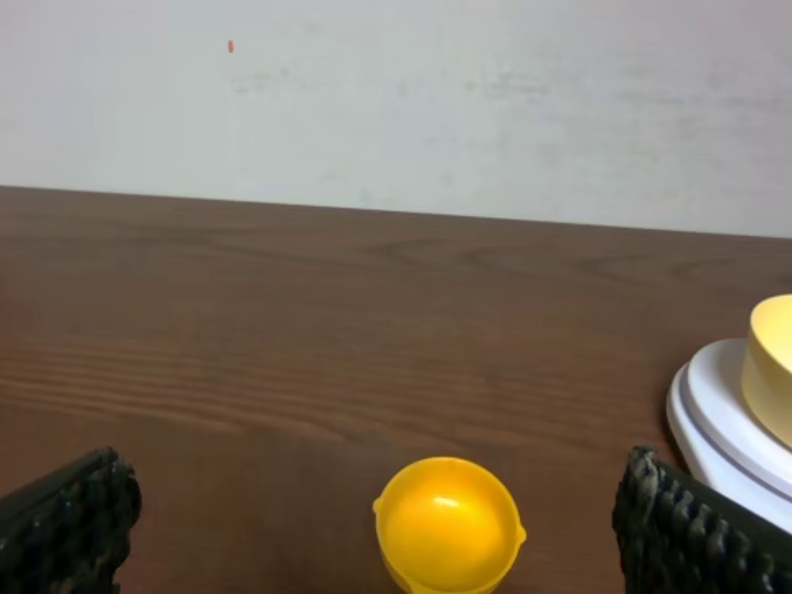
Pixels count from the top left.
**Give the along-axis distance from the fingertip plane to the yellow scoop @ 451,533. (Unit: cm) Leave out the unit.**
11.3

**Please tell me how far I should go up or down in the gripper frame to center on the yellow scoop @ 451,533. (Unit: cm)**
down: 14.6

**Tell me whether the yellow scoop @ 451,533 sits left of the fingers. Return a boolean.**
False

